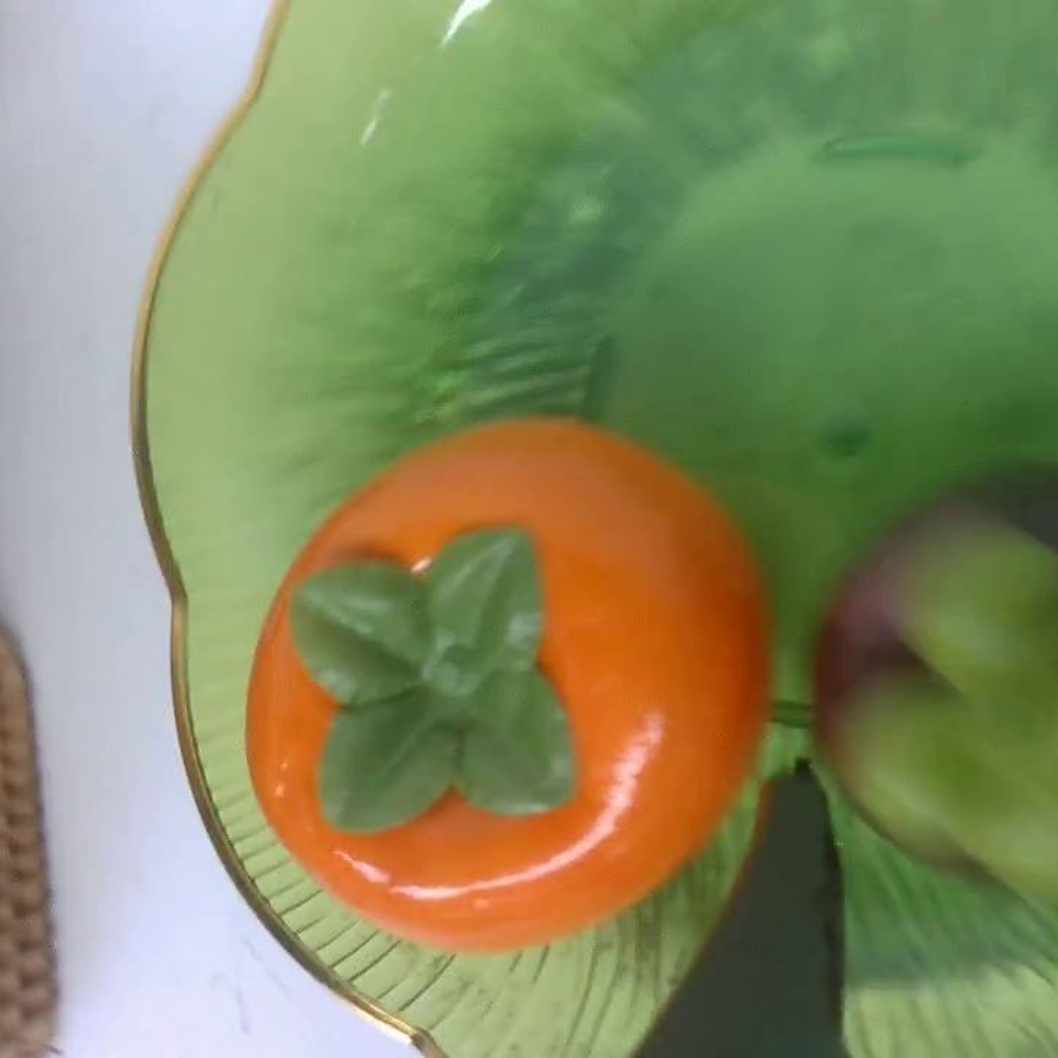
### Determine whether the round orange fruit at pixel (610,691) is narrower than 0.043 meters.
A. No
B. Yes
A

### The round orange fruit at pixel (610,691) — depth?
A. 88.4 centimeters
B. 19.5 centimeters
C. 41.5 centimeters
B

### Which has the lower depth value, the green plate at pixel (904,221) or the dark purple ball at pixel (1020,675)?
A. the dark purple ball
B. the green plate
A

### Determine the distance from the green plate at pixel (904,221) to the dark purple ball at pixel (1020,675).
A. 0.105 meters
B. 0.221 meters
A

